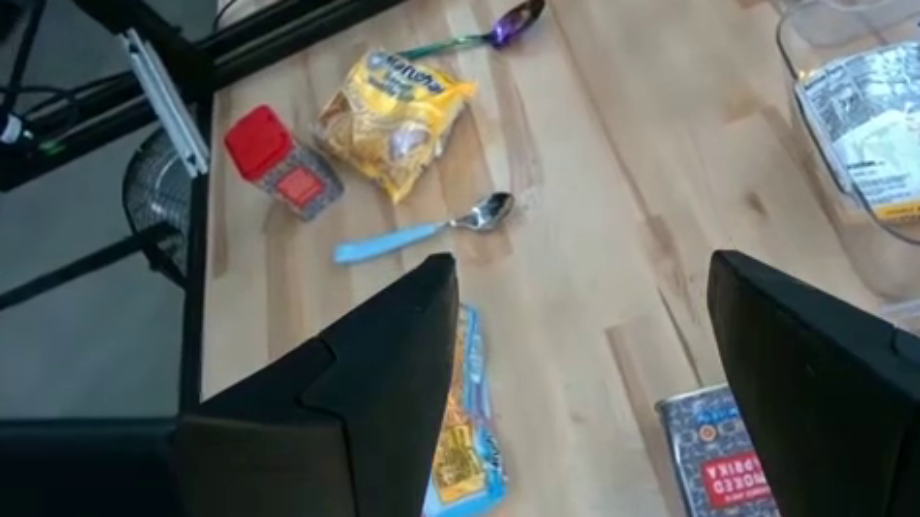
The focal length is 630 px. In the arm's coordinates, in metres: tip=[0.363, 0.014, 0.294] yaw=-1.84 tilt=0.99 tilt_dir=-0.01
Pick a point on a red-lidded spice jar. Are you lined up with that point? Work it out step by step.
Red-lidded spice jar: pixel (279, 163)
Where the gripper would land if lowered straight down: (746, 483)
Gap right in the picture ≈ -0.306 m
Gap up in the picture ≈ 0.234 m
Picture right, in the arm's axes = (cos(yaw), sin(yaw)) = (cos(-1.84), sin(-1.84)) = (-0.266, -0.964)
Picture up, in the arm's axes = (-sin(yaw), cos(yaw)) = (0.964, -0.266)
Move = gap right × picture right + gap up × picture up = -0.306 × (-0.266, -0.964) + 0.234 × (0.964, -0.266) = (0.307, 0.233) m
Target = tip + move = (0.363, 0.014) + (0.307, 0.233) = (0.670, 0.247) m
Length of the move = √(0.307² + 0.233²) = 0.385 m
Lined up (within 0.02 m)? 0.385 ≥ 0.02, so no
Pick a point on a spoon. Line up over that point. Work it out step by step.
Spoon: pixel (357, 250)
Where the gripper would land if lowered straight down: (746, 483)
Gap right in the picture ≈ -0.270 m
Gap up in the picture ≈ 0.183 m
Picture right, in the arm's axes = (cos(yaw), sin(yaw)) = (cos(-1.84), sin(-1.84)) = (-0.266, -0.964)
Picture up, in the arm's axes = (-sin(yaw), cos(yaw)) = (0.964, -0.266)
Move = gap right × picture right + gap up × picture up = -0.270 × (-0.266, -0.964) + 0.183 × (0.964, -0.266) = (0.248, 0.212) m
Target = tip + move = (0.363, 0.014) + (0.248, 0.212) = (0.611, 0.226) m
Length of the move = √(0.248² + 0.212²) = 0.326 m
Lined up already (within 0.02 m)? 0.326 ≥ 0.02, so no
